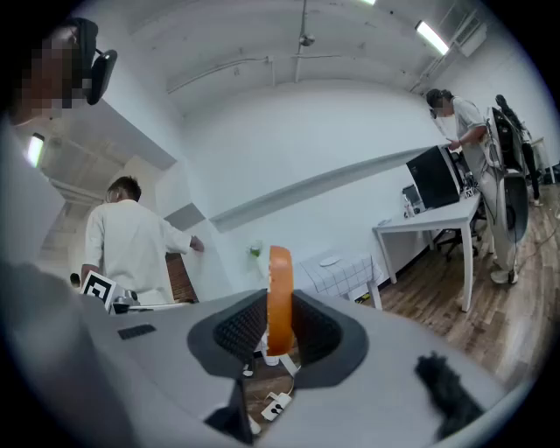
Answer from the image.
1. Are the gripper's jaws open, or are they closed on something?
They are closed around an orange object.
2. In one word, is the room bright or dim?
Bright
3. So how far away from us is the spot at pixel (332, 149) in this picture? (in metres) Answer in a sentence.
The depth is 1.25 m.
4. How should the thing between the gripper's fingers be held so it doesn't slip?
Firmly, with even pressure from both sides.
